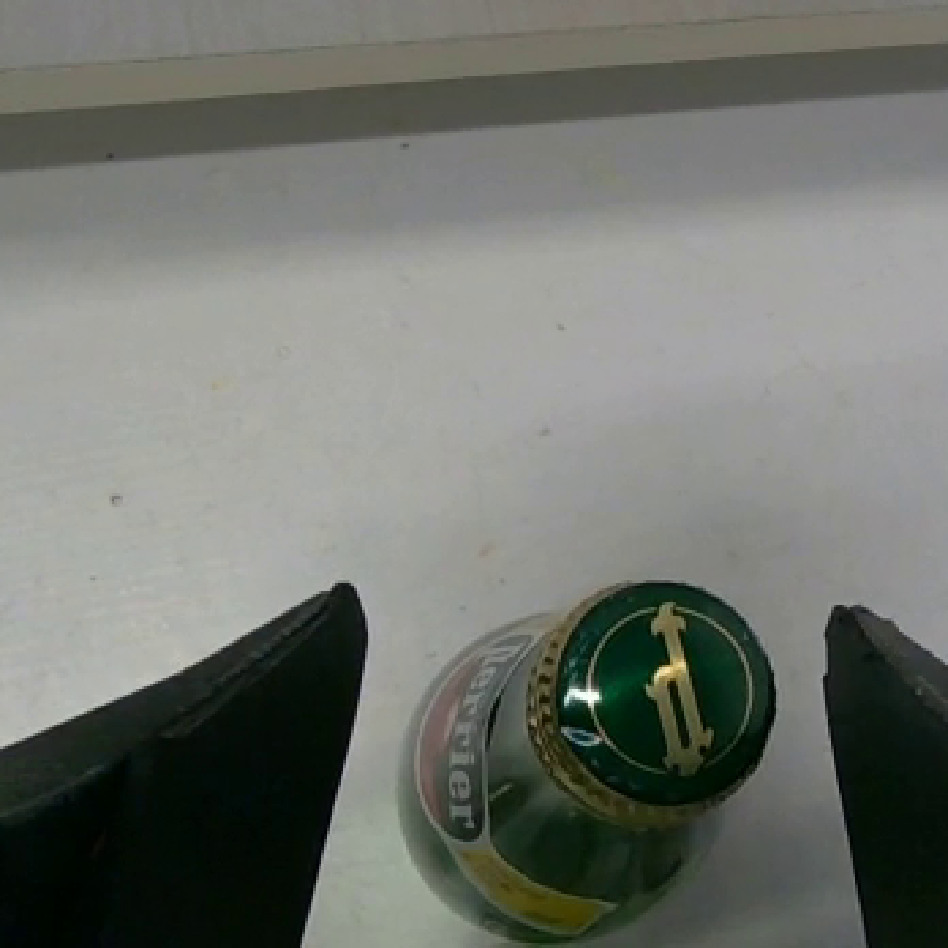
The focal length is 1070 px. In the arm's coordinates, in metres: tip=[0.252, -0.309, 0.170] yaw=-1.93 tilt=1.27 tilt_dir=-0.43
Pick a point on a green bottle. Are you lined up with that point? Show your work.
Green bottle: at (573, 750)
Going straight down, the gripper lands at: (591, 623)
Error right in the picture ≈ -0.007 m
Error up in the picture ≈ -0.022 m
Picture right, in the arm's axes = (cos(yaw), sin(yaw)) = (cos(-1.93), sin(-1.93)) = (-0.352, -0.936)
Picture up, in the arm's axes = (-sin(yaw), cos(yaw)) = (0.936, -0.352)
Move = error right × picture right + error up × picture up = -0.007 × (-0.352, -0.936) + (-0.022) × (0.936, -0.352) = (-0.018, 0.014) m
New position = tip + move = (0.252, -0.309) + (-0.018, 0.014) = (0.234, -0.295) m
Length of the move = √((-0.018)² + 0.014²) = 0.023 m
Lined up (within 0.02 m)? 0.023 ≥ 0.02, so no
